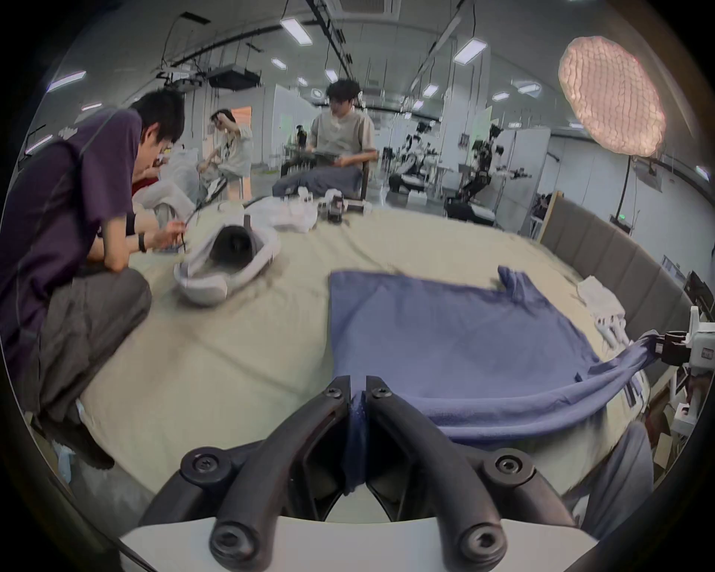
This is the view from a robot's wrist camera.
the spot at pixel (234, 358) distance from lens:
0.3 m
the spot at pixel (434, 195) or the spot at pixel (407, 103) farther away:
the spot at pixel (407, 103)
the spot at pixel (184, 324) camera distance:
0.3 m
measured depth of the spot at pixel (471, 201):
2.5 m
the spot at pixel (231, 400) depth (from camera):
0.2 m
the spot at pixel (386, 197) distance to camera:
3.4 m
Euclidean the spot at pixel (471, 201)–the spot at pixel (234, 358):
3.1 m
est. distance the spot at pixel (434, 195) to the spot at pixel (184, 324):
4.2 m
